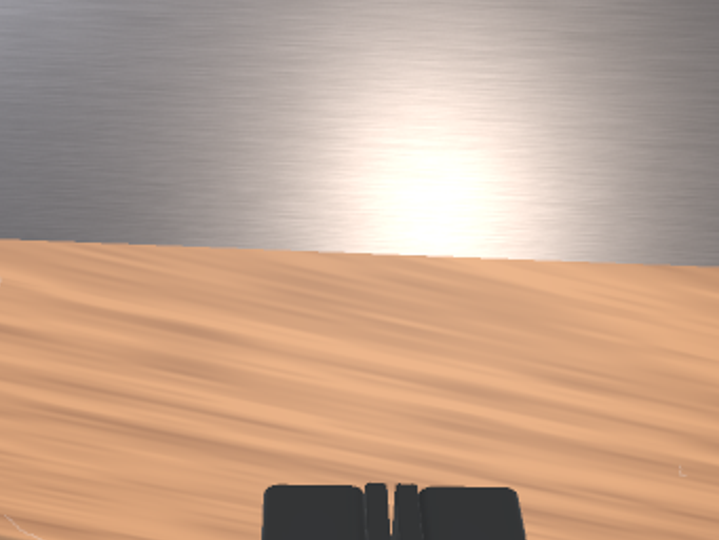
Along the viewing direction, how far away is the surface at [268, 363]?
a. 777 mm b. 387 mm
b.

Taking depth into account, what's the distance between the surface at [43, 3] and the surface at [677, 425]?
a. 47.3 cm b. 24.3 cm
b.

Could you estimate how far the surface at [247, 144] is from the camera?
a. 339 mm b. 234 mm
a.

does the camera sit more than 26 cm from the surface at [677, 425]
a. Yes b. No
a.

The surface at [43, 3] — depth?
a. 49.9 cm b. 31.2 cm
b.

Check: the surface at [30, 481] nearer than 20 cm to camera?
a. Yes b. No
b.

